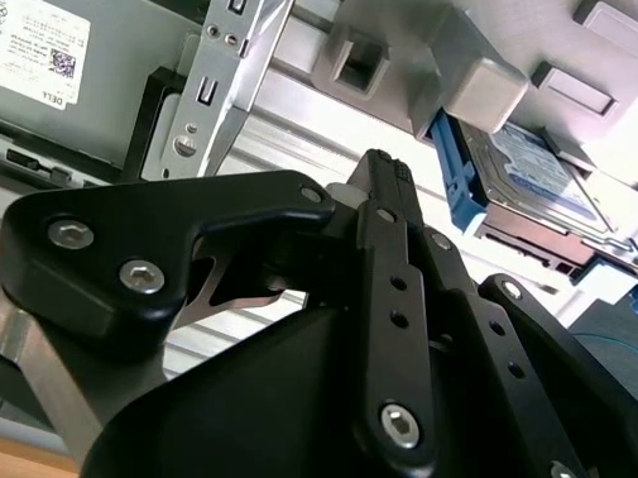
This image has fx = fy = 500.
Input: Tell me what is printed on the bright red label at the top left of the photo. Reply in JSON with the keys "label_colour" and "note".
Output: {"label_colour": "white", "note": "The label at the top left is white, not red; it has small dark print, a square code and the word DELL."}
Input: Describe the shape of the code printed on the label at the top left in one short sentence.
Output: The code is square.
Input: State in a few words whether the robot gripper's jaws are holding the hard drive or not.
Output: not holding it
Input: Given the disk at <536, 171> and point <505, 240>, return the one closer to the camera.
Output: Point <505, 240>.
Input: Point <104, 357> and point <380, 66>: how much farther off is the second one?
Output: Approximately 23.1 cm.
